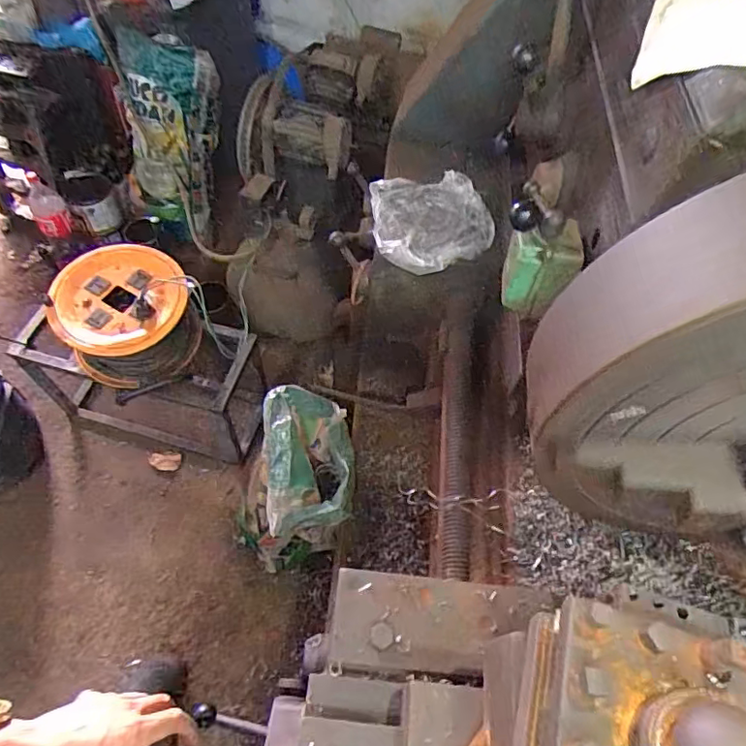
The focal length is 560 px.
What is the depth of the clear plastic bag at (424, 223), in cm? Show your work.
Edge pixels: (372, 227), (495, 227)
Actual span ≈ 21.2 cm
Apparent span = 495 - 372 = 123 px
Depth = focal length * actual span / apparent span = 560 * 21.2 / 123 = 96.5 cm
